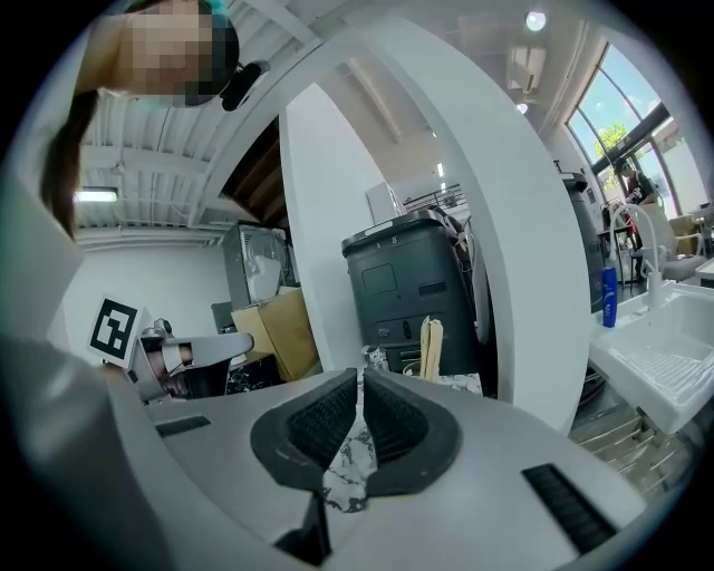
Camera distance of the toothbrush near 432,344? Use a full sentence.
From the viewpoint of this photo, the toothbrush near 432,344 is 32.0 centimetres away.

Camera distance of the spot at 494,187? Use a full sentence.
From the viewpoint of this photo, the spot at 494,187 is 27.6 centimetres away.

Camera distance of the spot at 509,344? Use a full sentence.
From the viewpoint of this photo, the spot at 509,344 is 33.5 centimetres away.

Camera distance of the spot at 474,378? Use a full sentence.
From the viewpoint of this photo, the spot at 474,378 is 33.1 centimetres away.

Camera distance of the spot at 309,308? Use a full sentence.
From the viewpoint of this photo, the spot at 309,308 is 90.2 centimetres away.

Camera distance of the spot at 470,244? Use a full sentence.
From the viewpoint of this photo, the spot at 470,244 is 90.2 centimetres away.

